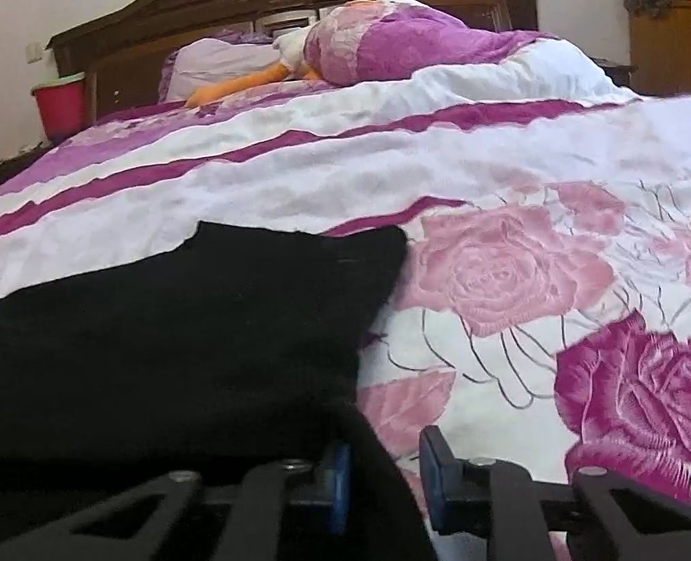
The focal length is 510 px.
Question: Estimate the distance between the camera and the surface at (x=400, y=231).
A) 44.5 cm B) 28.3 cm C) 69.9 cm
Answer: B)

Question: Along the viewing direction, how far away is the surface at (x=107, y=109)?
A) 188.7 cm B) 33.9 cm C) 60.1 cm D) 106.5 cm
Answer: A)

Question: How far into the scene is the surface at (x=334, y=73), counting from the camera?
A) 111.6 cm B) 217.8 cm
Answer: A)

